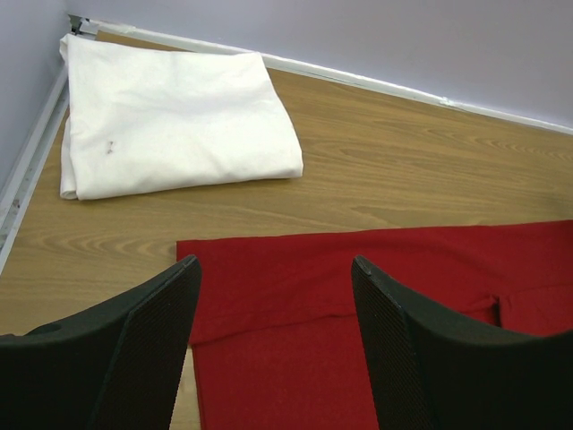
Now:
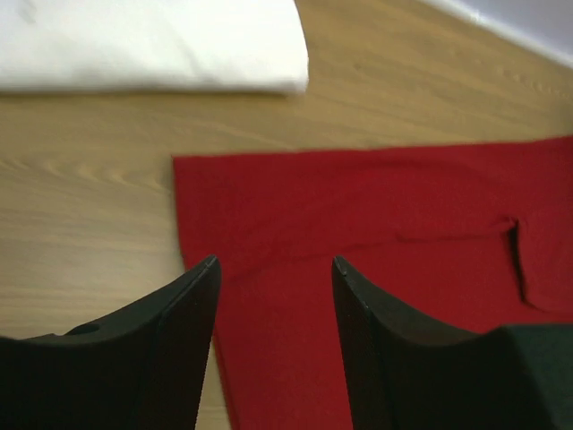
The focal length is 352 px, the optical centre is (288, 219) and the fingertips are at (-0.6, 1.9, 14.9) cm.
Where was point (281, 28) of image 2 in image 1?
[279, 133]
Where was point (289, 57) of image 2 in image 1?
[287, 152]
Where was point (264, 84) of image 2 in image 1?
[270, 174]
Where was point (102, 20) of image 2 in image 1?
[155, 145]
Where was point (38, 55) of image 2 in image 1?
[114, 172]
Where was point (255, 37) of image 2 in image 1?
[260, 142]
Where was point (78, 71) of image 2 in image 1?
[139, 180]
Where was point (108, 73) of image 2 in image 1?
[159, 179]
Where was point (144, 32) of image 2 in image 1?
[183, 149]
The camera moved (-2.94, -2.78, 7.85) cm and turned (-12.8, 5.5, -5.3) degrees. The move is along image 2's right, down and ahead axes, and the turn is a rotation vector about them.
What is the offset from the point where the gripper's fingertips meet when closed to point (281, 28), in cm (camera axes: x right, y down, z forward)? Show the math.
In image 1: (279, 133)
Lens distortion: small
Corrected for the turn = (279, 133) rotated by (12.8, -5.5, 5.3) degrees = (255, 40)
Shift in x = 255 - 281 = -26 px
Pixels from centre = 255 - 288 = -33 px
Depth = (focal length · move right - pixels from centre · move ahead) / shift = (352 · (-2.94) - (-33) · 7.85) / (-26) = (-1034.88 - (-259.05)) / (-26) = -775.83 / (-26) = 29.8 cm
Right of the camera ≈ -0.6 cm
Down from the camera ≈ -16.4 cm
Offset = (right, down, depth) - fingertips = (-0.6, -16.4, 29.8) - (-0.6, 1.9, 14.9) = (0.0, -18.3, 14.9) cm
Between the fingers? no
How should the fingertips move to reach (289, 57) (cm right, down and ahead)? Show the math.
In image 1: (287, 152)
Lens distortion: small
Corrected for the turn = (287, 152) rotated by (12.8, -5.5, 5.3) degrees = (262, 64)
Shift in x = 262 - 289 = -27 px
Pixels from centre = 262 - 288 = -26 px
Depth = (focal length · move right - pixels from centre · move ahead) / shift = (352 · (-2.94) - (-26) · 7.85) / (-27) = (-1034.88 - (-204.1)) / (-27) = -830.78 / (-27) = 30.8 cm
Right of the camera = (x - centre x) · depth / focal length = (289 - 288) · 30.8 / 352 = 0.1 cm
Down from the camera = (y - centre y) · depth / focal length = (57 - 219) · 30.8 / 352 = -14.2 cm
Offset = (right, down, depth) - fingertips = (0.1, -14.2, 30.8) - (-0.6, 1.9, 14.9) = (0.7, -16.1, 15.9) cm
Between the fingers? no
